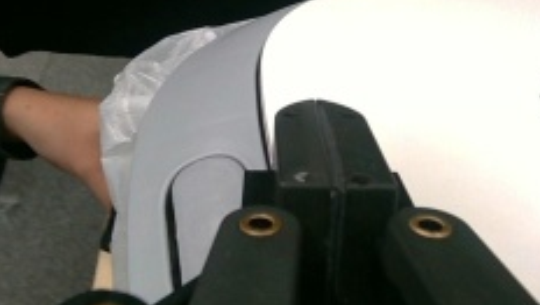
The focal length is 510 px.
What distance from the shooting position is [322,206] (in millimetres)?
81

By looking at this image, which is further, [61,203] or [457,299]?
[61,203]

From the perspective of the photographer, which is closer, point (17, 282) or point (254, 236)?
point (254, 236)

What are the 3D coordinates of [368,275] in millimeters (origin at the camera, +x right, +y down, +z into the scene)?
(16, 20, 84)

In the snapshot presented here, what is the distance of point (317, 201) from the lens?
81mm

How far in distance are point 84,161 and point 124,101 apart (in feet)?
0.734

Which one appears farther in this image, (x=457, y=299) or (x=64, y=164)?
(x=64, y=164)

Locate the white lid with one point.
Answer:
(517, 175)

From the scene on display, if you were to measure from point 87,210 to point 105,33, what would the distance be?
0.453 meters

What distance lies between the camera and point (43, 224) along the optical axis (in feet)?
4.086

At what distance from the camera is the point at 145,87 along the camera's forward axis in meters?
0.165

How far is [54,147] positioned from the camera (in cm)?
36.9

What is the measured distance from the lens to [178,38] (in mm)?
188

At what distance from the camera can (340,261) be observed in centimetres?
8.3

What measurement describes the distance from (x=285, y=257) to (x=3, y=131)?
367 millimetres

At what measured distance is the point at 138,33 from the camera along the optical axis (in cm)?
128.0

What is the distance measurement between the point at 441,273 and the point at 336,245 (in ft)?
0.069

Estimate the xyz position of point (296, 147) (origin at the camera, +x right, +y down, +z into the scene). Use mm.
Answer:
(5, -1, 93)
